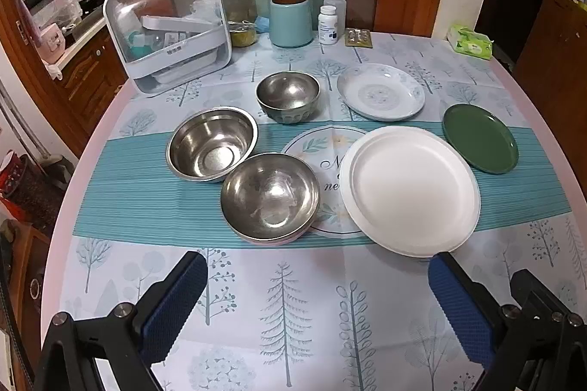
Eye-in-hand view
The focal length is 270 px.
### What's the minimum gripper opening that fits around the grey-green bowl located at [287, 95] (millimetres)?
109

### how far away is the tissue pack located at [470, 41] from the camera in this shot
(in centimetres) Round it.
62

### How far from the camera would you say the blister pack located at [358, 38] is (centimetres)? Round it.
65

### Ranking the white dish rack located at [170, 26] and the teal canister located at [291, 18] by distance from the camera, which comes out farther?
teal canister

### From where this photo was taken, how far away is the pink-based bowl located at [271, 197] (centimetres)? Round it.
35

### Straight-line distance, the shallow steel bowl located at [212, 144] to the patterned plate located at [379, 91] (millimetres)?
341

